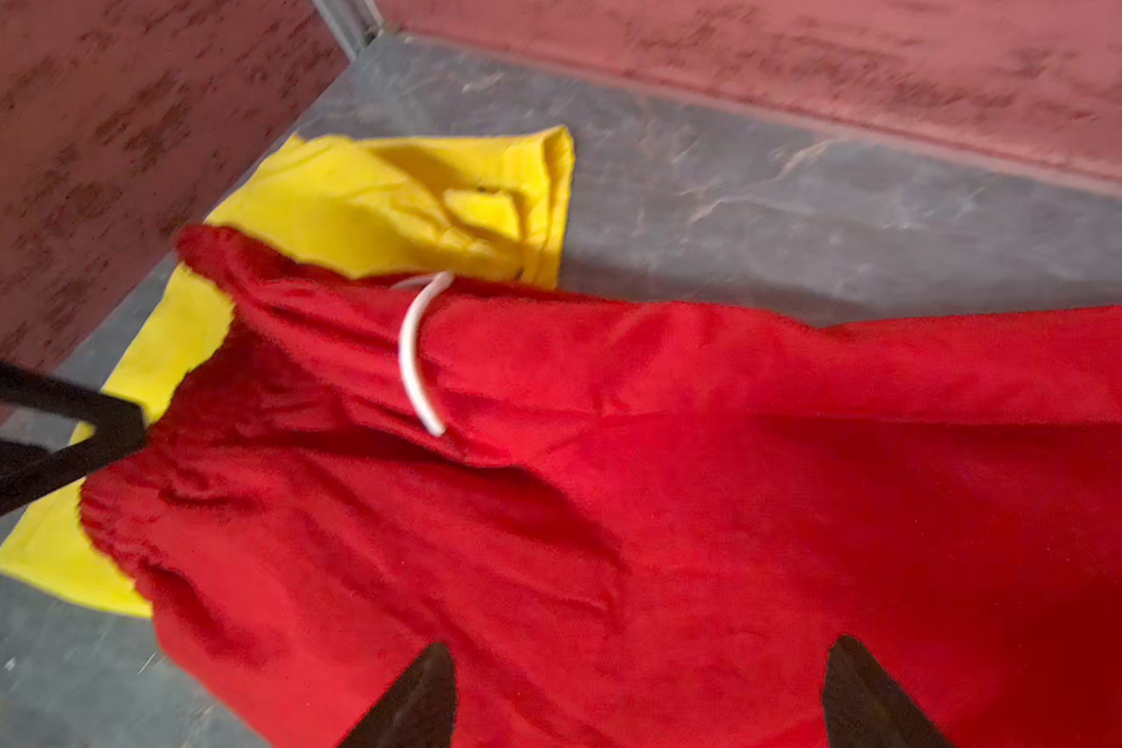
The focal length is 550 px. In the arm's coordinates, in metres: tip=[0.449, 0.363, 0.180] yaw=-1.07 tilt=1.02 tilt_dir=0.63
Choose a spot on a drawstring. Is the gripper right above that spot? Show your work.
Drawstring: pixel (440, 280)
Going straight down, the gripper lands at: (695, 695)
Error right in the picture ~ -0.091 m
Error up in the picture ~ 0.143 m
Picture right, in the arm's axes = (cos(yaw), sin(yaw)) = (cos(-1.07), sin(-1.07)) = (0.480, -0.877)
Picture up, in the arm's axes = (-sin(yaw), cos(yaw)) = (0.877, 0.480)
Move = error right * picture right + error up * picture up = -0.091 * (0.480, -0.877) + 0.143 * (0.877, 0.480) = (0.082, 0.148) m
Goal = tip + move = (0.449, 0.363) + (0.082, 0.148) = (0.531, 0.511) m
Length of the move = sqrt(0.082**2 + 0.148**2) = 0.169 m
Lined up (within 0.02 m)? 0.169 >= 0.02, so no
